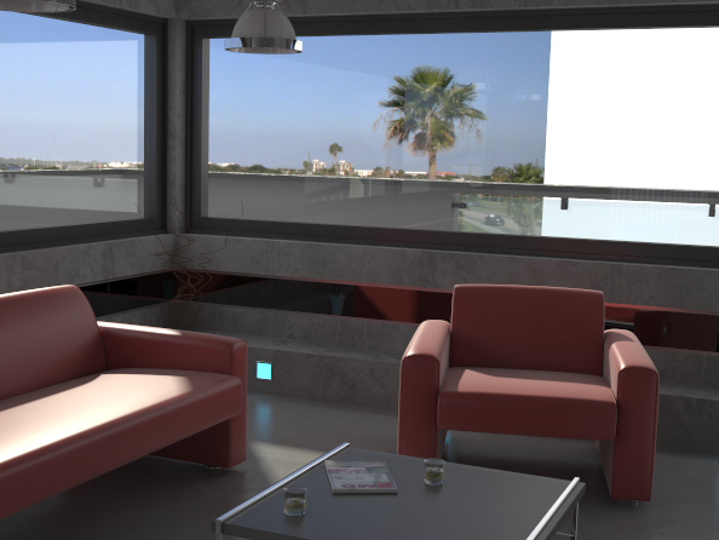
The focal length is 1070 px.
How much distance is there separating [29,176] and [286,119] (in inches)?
72.7

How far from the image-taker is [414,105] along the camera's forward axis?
6.99m

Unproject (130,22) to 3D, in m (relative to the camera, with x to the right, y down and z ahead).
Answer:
(-1.52, -1.64, 7.07)

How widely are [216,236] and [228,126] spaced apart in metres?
0.79

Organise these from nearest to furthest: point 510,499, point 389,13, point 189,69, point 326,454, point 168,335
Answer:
point 510,499, point 326,454, point 168,335, point 389,13, point 189,69

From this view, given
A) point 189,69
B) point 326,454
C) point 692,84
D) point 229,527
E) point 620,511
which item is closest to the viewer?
point 229,527

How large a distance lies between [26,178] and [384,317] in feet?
7.90

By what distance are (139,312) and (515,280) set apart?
2.53m

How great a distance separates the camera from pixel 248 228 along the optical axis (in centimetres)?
750

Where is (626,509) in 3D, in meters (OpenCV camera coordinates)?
(1.22, 1.10, 4.95)

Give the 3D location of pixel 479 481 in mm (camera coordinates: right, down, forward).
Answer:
(438, 770, 3921)

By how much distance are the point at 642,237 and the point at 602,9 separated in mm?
1376

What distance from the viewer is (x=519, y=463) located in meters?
5.62

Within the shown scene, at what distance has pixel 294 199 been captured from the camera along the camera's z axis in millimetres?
7396

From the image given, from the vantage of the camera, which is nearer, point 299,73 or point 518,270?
point 518,270

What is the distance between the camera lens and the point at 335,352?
6865 millimetres

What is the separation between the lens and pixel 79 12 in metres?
6.58

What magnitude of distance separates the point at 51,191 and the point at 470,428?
10.2 ft

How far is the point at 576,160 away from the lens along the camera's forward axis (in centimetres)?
662

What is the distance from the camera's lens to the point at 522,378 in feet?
17.3

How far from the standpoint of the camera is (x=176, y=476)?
17.1 ft

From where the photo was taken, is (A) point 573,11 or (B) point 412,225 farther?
(B) point 412,225

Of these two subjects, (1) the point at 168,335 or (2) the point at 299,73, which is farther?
(2) the point at 299,73
